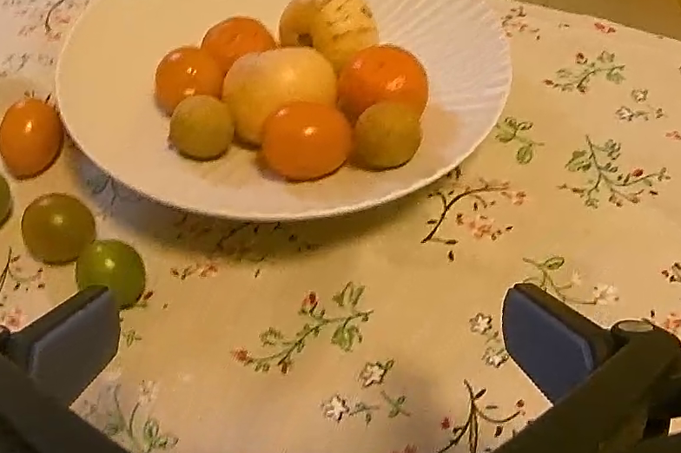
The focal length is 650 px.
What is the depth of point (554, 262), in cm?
24.2
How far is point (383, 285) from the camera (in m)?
0.24
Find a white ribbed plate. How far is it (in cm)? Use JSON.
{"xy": [159, 9], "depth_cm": 33.7}
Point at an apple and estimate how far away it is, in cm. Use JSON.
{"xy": [327, 16], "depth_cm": 29.1}
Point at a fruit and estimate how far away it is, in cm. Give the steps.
Position in the image: (308, 138)
Endpoints: (262, 141), (352, 141)
Apparent size = 352 − 262 = 90 px
True size ≈ 3.4 cm
Distance = focal length × true size / apparent size = 650 × 3.4 / 90 = 24.6 cm
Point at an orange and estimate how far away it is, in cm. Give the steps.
Position in the image: (381, 72)
Endpoints: (338, 84), (426, 78)
Apparent size = √((426 − 338)² + (84 − 78)²) = 88 px
True size ≈ 3.7 cm
Distance = focal length × true size / apparent size = 650 × 3.7 / 88 = 27.3 cm
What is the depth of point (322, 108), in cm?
24.7
